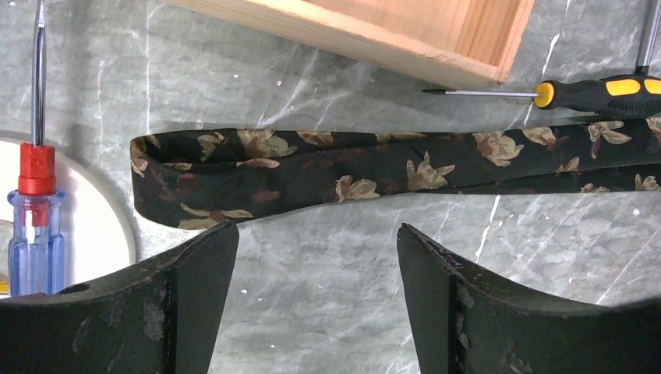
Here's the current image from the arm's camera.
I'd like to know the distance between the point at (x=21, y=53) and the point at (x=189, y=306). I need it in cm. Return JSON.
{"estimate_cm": 15.8}
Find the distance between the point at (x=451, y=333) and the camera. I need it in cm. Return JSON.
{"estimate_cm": 8.3}
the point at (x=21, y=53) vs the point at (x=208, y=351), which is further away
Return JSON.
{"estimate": "point at (x=21, y=53)"}
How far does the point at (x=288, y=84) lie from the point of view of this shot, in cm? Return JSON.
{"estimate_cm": 18.3}
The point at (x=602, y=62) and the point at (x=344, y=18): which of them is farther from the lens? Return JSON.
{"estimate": "point at (x=602, y=62)"}
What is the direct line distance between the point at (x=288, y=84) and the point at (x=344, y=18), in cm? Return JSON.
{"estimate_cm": 5.8}
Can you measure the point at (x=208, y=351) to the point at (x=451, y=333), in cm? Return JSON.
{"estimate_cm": 8.1}
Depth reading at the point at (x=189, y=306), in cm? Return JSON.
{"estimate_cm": 9.8}
